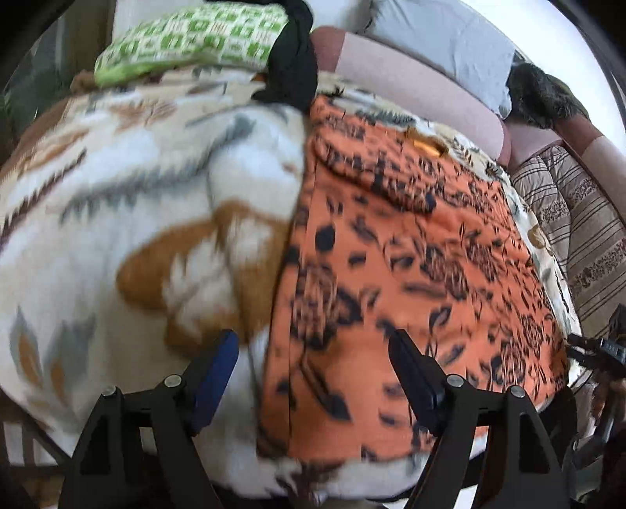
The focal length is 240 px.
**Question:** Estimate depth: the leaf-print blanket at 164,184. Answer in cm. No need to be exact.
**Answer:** 18 centimetres

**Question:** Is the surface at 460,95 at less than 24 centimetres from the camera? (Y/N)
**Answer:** N

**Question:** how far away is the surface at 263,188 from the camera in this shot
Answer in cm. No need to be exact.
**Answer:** 19 centimetres

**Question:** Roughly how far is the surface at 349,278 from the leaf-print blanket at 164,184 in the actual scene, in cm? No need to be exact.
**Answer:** 18 centimetres

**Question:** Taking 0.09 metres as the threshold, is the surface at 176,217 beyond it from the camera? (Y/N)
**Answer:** Y

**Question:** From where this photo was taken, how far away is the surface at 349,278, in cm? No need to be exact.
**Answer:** 18 centimetres

